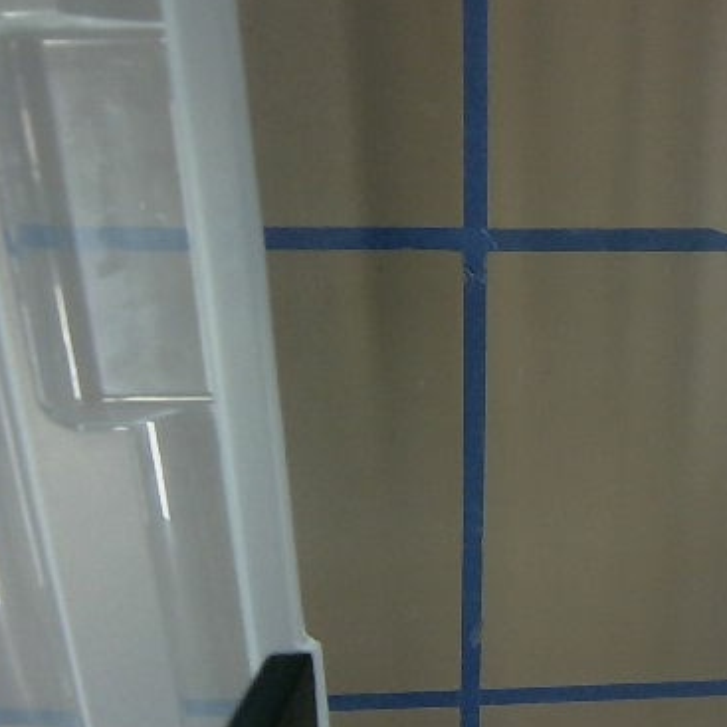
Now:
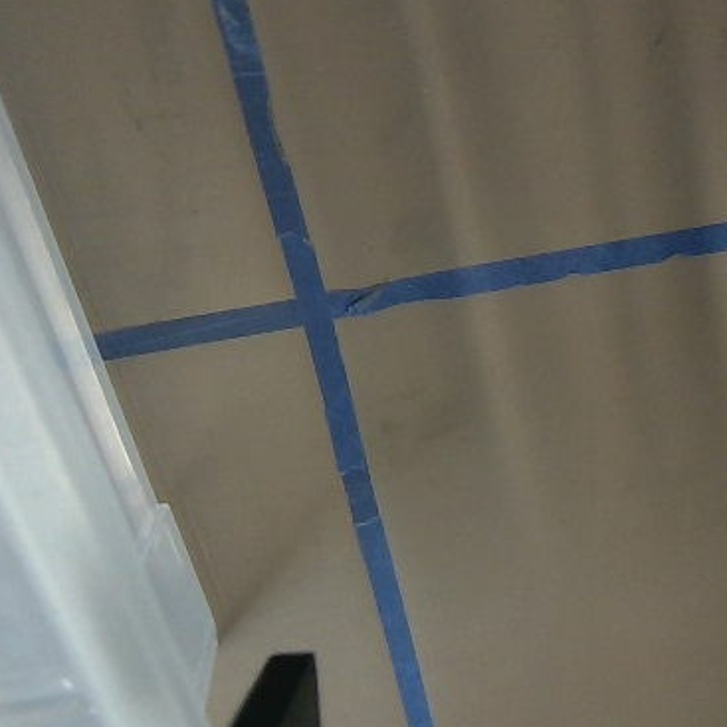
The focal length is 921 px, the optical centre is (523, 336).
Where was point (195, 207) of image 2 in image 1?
out of view
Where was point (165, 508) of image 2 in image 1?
out of view
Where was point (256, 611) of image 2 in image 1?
out of view
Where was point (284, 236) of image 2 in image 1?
out of view
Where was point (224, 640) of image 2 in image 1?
out of view
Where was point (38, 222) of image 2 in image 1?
out of view
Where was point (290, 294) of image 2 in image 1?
out of view
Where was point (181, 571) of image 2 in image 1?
out of view
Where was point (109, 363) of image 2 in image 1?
out of view
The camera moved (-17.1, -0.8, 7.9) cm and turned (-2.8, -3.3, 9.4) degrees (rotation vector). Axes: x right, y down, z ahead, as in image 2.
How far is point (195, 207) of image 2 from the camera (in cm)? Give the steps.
In image 1: out of view, so can't triangulate
Depth by eye ≈ 29.1 cm
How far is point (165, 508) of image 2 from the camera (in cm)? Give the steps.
In image 1: out of view, so can't triangulate
Depth by eye ≈ 32.8 cm
